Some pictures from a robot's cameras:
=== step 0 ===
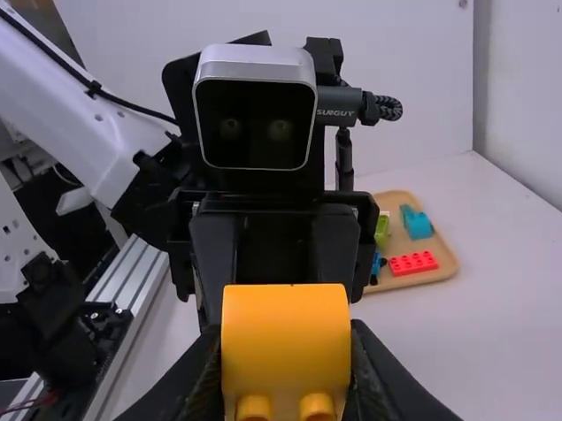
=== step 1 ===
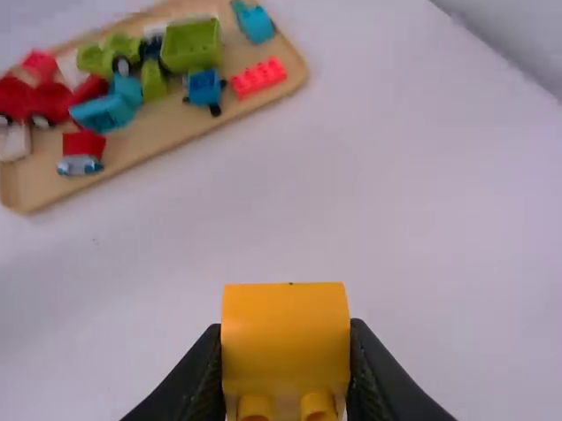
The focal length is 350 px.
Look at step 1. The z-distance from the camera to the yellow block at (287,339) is 8 centimetres.
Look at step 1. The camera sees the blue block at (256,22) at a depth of 44 centimetres.
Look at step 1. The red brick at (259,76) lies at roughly 41 centimetres from the camera.
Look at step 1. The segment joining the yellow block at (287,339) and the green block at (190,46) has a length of 43 centimetres.
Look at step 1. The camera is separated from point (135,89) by 42 centimetres.
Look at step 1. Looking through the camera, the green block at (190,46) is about 43 centimetres away.
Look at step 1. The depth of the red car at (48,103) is 42 centimetres.
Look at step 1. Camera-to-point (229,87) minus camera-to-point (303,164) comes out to 6 centimetres.
